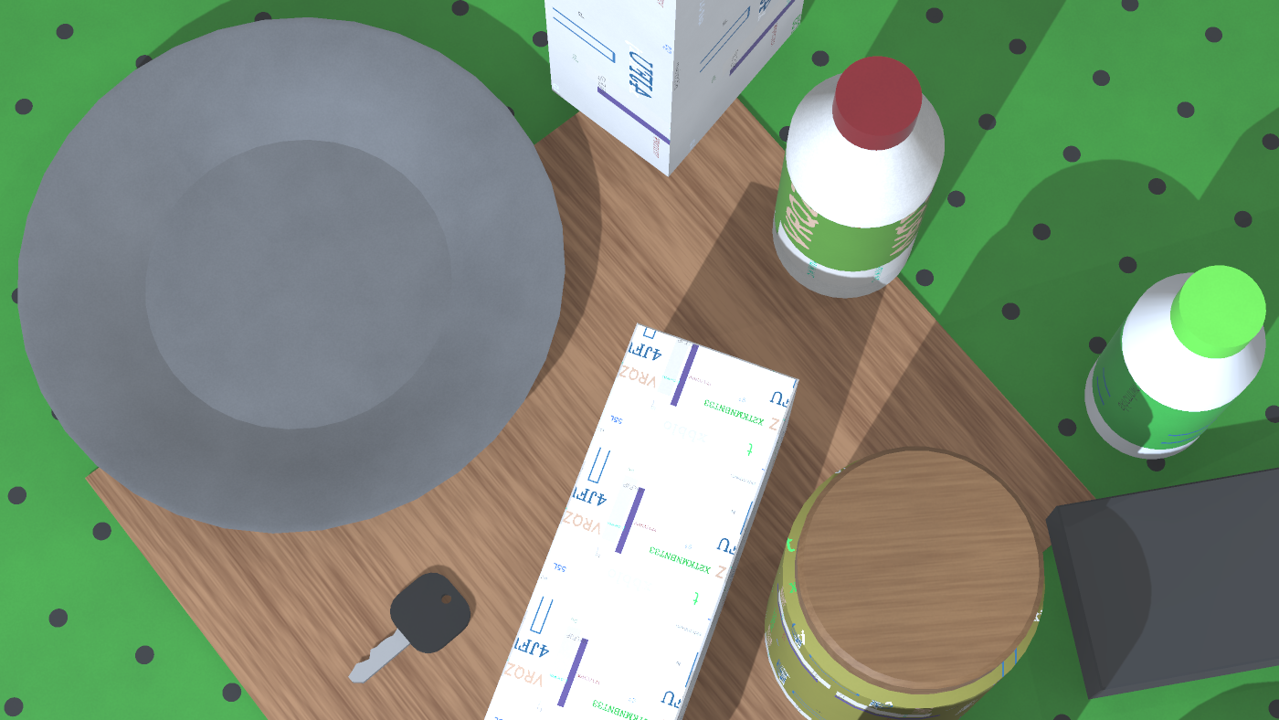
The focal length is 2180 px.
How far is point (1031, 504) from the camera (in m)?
0.846
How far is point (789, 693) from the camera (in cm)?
80.4
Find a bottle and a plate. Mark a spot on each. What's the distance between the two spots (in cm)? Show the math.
Bottle: at (857, 178), depth ~ 77.2 cm
Plate: at (290, 275), depth ~ 86.8 cm
Offset across the image ~ 21.8 cm
Depth offset = 86.8 - 77.2 = 9.6 cm
Straight-line distance = sqrt(offset across the image**2 + depth offset**2) = sqrt(21.8**2 + 9.6**2) = 23.8 cm
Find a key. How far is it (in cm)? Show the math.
Position in the image: (418, 622)
Opposite edges: (351, 680), (456, 590)
Apparent span = sqrt((456 - 351)**2 + (680 - 590)**2) = 138 px
Actual span ~ 5.2 cm
Distance = focal length * actual span / apparent span = 2180 * 5.2 / 138 = 82.1 cm
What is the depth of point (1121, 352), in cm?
79.7
